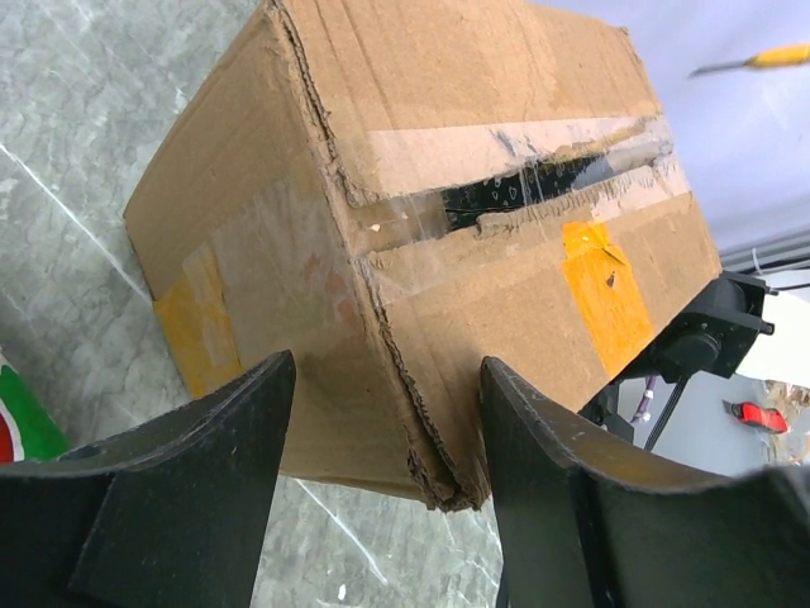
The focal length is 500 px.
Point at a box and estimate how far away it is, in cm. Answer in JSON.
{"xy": [398, 193], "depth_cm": 13.4}
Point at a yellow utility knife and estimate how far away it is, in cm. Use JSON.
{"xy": [789, 56], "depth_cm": 27.0}
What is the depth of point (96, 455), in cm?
7.3
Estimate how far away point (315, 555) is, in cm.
28.5
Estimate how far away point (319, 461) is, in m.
0.159
